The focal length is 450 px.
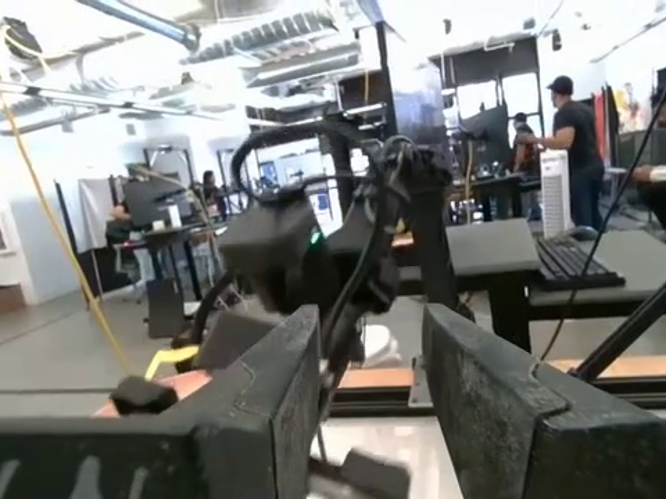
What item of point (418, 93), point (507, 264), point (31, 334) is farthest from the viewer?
point (31, 334)

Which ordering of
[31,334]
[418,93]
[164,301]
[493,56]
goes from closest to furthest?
[418,93]
[164,301]
[31,334]
[493,56]

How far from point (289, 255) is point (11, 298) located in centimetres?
640.6

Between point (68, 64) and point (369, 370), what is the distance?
511.2 cm

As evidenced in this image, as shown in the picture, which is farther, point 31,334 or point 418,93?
point 31,334

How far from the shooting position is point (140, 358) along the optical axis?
11.060ft

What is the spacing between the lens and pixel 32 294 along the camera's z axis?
17.672 ft

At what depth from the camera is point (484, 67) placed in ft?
16.972

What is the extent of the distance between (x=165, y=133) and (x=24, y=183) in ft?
5.944

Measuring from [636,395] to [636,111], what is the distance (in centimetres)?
534.3

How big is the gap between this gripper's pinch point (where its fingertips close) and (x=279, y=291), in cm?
18.1

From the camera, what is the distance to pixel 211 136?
5.583m

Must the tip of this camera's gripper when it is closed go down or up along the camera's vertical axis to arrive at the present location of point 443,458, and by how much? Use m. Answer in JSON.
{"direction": "down", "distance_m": 0.262}

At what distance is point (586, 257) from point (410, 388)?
630mm

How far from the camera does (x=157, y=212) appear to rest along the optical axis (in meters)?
4.008

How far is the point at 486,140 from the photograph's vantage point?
3500 millimetres

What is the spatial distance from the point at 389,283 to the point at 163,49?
513.3 cm

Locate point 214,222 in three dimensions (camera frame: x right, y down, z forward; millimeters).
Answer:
(-1207, -274, 4570)

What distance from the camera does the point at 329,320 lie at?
30.2 cm

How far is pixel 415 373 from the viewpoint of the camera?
81.6 cm

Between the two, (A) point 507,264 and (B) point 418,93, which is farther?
(B) point 418,93

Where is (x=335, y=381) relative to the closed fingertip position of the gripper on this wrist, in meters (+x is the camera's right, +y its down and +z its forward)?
(-0.009, 0.068, 0.190)

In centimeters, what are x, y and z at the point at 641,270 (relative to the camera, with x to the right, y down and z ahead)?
(69.4, 4.8, 100.1)

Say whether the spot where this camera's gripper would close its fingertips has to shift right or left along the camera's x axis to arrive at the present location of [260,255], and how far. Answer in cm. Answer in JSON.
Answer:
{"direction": "left", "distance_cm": 5.4}

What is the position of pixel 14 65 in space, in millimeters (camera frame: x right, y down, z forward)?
(-3139, -1812, 4390)

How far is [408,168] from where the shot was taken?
49.7 cm

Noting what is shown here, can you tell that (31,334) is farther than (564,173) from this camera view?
Yes
